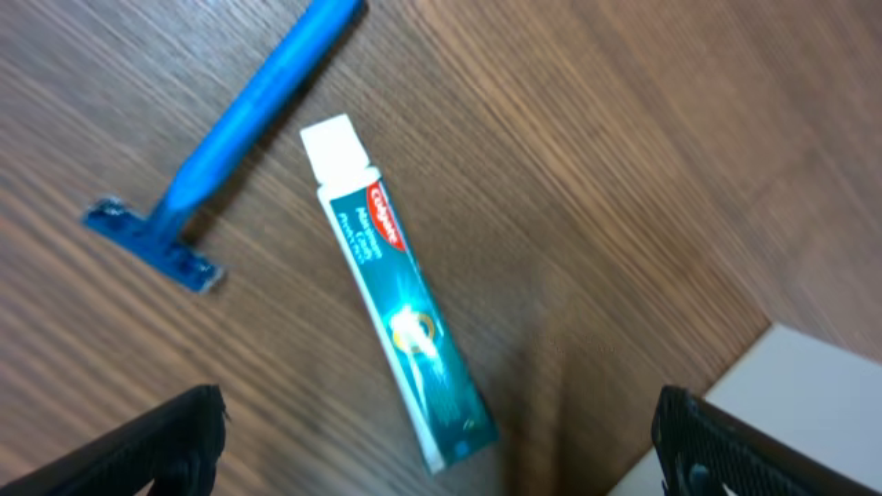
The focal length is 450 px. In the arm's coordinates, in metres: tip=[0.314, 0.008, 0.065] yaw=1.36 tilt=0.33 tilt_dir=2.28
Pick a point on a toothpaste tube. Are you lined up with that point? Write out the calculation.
Toothpaste tube: at (448, 412)
Going straight down, the gripper lands at: (402, 315)
Gap right in the image ≈ 0.018 m
Gap up in the image ≈ -0.044 m
Image right, in the arm's axes = (cos(yaw), sin(yaw)) = (cos(1.36), sin(1.36)) = (0.209, 0.978)
Image up, in the arm's axes = (-sin(yaw), cos(yaw)) = (-0.978, 0.209)
Move = gap right · image right + gap up · image up = 0.018 · (0.209, 0.978) + (-0.044) · (-0.978, 0.209) = (0.047, 0.008) m
New position = tip + move = (0.314, 0.008) + (0.047, 0.008) = (0.361, 0.016) m
Distance to move = √(0.047² + 0.008²) = 0.048 m
Lined up (within 0.02 m)? 0.048 ≥ 0.02, so no
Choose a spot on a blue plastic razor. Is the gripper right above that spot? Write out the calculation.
Blue plastic razor: at (145, 236)
Going straight down, the gripper lands at: (402, 315)
Gap right in the image ≈ -0.080 m
Gap up in the image ≈ 0.028 m
Image right, in the arm's axes = (cos(yaw), sin(yaw)) = (cos(1.36), sin(1.36)) = (0.209, 0.978)
Image up, in the arm's axes = (-sin(yaw), cos(yaw)) = (-0.978, 0.209)
Move = gap right · image right + gap up · image up = -0.080 · (0.209, 0.978) + 0.028 · (-0.978, 0.209) = (-0.044, -0.072) m
New position = tip + move = (0.314, 0.008) + (-0.044, -0.072) = (0.270, -0.064) m
Distance to move = √((-0.044)² + (-0.072)²) = 0.084 m
Lined up (within 0.02 m)? 0.084 ≥ 0.02, so no
